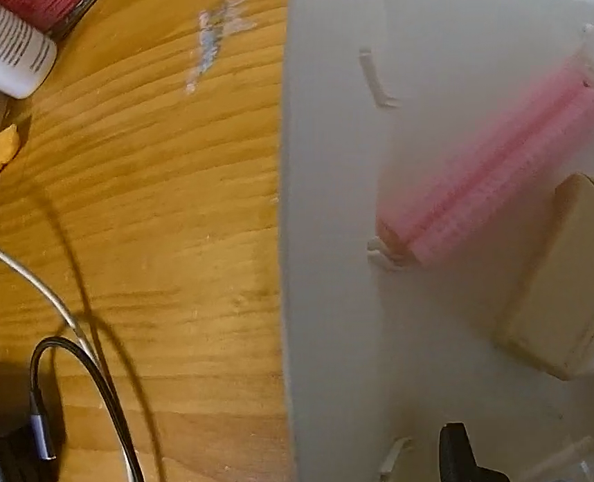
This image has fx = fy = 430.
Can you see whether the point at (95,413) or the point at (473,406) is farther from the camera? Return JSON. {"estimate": "point at (95,413)"}
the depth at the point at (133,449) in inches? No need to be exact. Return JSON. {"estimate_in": 11}
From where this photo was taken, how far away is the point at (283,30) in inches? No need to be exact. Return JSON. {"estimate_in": 13}
